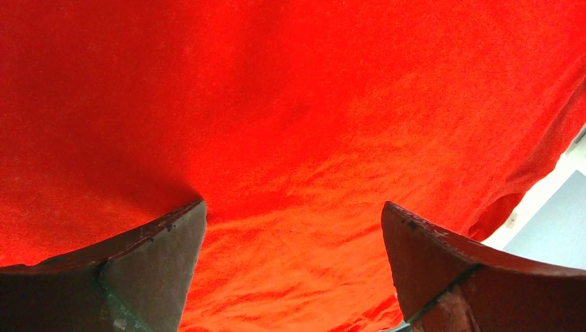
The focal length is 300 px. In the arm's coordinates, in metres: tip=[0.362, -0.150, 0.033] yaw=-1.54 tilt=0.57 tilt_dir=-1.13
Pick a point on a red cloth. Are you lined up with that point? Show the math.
Red cloth: pixel (310, 110)
Where the gripper would land: (267, 175)
Error right in the image ≈ 0.025 m
Error up in the image ≈ 0.033 m
Image right, in the arm's axes = (cos(yaw), sin(yaw)) = (cos(-1.54), sin(-1.54)) = (0.031, -1.000)
Image up, in the arm's axes = (-sin(yaw), cos(yaw)) = (1.000, 0.031)
Move = error right × image right + error up × image up = 0.025 × (0.031, -1.000) + 0.033 × (1.000, 0.031) = (0.034, -0.024) m
Goal = tip + move = (0.362, -0.150) + (0.034, -0.024) = (0.396, -0.174) m
Distance to move = √(0.034² + (-0.024)²) = 0.042 m
Lined up (within 0.02 m)? 0.042 ≥ 0.02, so no
